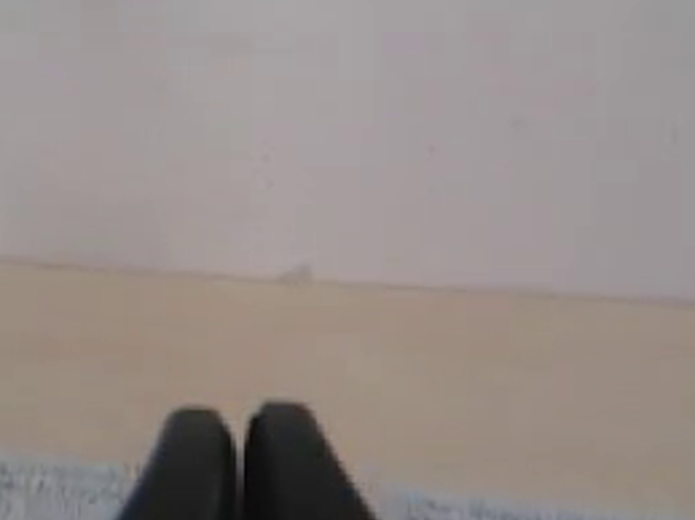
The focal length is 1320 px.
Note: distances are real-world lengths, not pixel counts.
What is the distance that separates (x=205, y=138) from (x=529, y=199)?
0.18 metres

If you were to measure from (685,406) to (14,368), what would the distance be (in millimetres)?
338

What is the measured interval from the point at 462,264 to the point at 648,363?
109 mm

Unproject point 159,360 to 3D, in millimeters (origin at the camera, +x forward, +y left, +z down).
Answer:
(696, 99, 53)

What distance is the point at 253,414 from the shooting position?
65.1 centimetres

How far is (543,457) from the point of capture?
61.2 cm

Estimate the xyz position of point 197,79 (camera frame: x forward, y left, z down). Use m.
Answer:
(0.693, 0.080, -0.096)

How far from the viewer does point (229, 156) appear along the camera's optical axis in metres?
0.72

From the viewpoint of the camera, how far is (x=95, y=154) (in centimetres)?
73.2

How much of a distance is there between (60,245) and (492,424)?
0.29 metres

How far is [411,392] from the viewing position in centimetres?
66.0

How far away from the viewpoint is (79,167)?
739mm

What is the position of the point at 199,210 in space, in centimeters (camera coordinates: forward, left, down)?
(73.8, 8.3, -2.8)

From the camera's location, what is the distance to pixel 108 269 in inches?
30.65

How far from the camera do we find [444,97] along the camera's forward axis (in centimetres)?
67.1

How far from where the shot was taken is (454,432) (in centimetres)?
63.0
